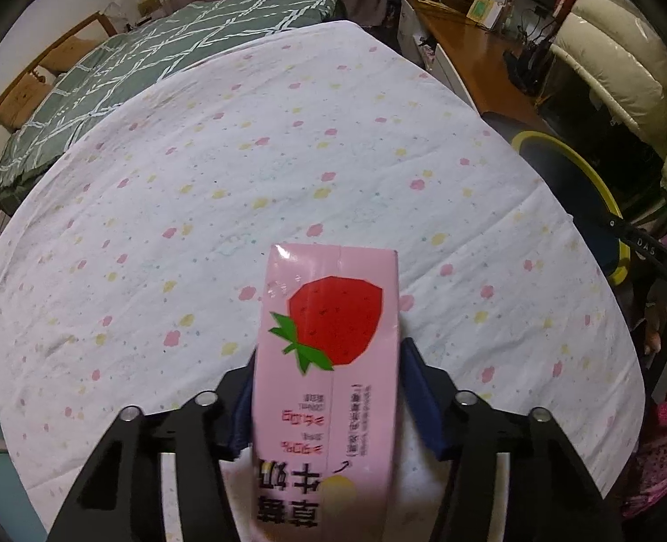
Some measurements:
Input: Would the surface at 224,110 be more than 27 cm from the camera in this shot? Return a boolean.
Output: false
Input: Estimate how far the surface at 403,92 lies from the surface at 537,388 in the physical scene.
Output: around 23.5 cm
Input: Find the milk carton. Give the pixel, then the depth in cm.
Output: 328,386, 8.1 cm
